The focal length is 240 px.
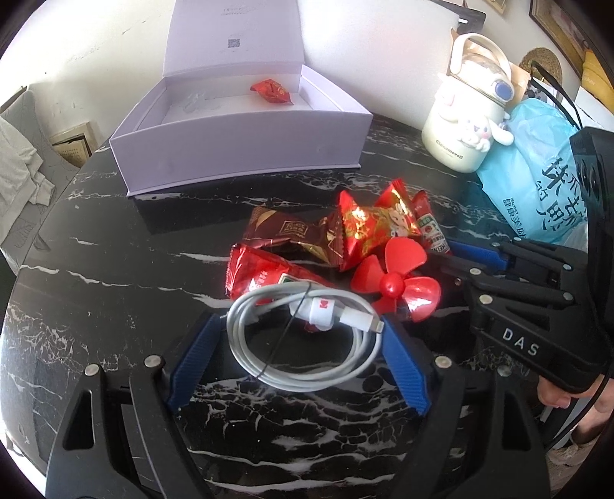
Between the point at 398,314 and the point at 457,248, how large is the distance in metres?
0.079

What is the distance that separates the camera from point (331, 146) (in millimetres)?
192

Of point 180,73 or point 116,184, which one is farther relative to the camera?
point 180,73

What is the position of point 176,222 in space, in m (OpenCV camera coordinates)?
(-0.090, -0.018, 0.157)

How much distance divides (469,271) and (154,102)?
14.05 inches

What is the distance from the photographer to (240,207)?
171 millimetres

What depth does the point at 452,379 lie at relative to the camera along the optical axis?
0.185 feet

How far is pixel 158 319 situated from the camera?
114mm

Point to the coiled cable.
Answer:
[302,337]

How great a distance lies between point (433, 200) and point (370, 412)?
19.8 centimetres

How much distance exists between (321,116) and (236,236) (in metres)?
0.113

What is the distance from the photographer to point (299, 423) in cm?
9.3

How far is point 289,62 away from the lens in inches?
11.22

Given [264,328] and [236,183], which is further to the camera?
[236,183]

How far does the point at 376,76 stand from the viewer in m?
0.272

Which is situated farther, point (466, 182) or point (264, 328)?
point (466, 182)

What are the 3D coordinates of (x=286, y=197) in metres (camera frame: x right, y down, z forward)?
(-0.010, -0.039, 0.182)

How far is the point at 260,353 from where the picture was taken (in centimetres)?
11.3
